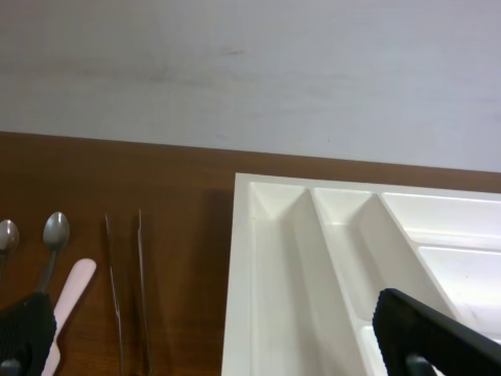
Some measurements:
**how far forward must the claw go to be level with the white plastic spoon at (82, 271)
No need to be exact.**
19 centimeters

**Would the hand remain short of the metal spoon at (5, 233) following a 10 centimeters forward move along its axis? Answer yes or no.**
yes

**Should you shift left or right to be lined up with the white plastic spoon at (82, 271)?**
left

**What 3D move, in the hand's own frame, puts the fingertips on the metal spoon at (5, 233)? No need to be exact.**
23 centimeters left, 13 centimeters down, 23 centimeters forward

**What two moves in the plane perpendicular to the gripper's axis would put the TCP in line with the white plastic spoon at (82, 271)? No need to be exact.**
13 centimeters left, 15 centimeters down

